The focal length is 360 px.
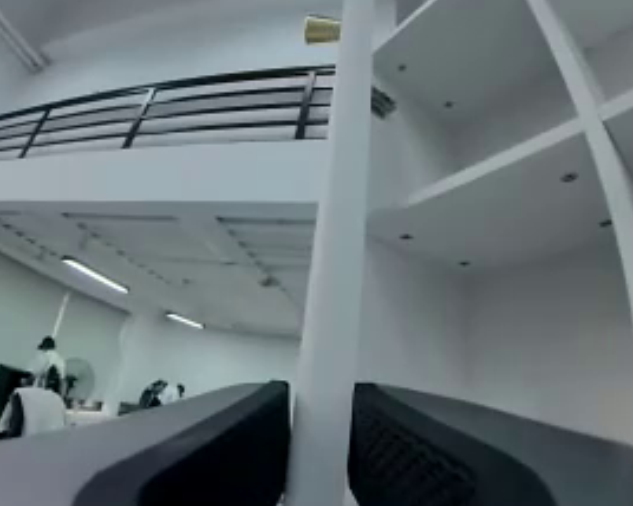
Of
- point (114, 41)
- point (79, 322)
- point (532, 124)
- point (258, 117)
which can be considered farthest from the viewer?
point (79, 322)

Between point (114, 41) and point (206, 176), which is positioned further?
point (114, 41)

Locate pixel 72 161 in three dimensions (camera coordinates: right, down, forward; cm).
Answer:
(-209.2, -72.7, 262.8)

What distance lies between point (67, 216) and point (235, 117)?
2387 mm

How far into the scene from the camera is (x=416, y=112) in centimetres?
59.1

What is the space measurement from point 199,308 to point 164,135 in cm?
411.8

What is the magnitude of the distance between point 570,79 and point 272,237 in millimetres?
3015

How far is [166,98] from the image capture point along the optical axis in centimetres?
293.4

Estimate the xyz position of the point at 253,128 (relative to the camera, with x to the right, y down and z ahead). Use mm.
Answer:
(-491, -953, 2620)

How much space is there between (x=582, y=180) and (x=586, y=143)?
58mm

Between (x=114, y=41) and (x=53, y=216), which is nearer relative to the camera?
(x=53, y=216)

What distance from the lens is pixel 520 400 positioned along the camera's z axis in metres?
0.426

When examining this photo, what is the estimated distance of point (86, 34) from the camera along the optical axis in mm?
3723

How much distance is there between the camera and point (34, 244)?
4.819m

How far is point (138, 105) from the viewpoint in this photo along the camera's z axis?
297.1cm

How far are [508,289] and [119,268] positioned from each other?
5193 millimetres

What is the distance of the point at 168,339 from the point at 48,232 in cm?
420.1

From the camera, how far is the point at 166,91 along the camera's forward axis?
9.728ft

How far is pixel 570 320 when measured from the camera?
1.301ft

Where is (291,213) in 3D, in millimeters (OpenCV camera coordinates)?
(-163, -251, 2302)

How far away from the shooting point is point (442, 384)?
46.4cm

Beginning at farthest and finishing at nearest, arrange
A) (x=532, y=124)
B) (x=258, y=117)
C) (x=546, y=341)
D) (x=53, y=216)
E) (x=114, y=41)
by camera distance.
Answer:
1. (x=114, y=41)
2. (x=53, y=216)
3. (x=258, y=117)
4. (x=532, y=124)
5. (x=546, y=341)

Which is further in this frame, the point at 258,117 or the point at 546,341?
the point at 258,117
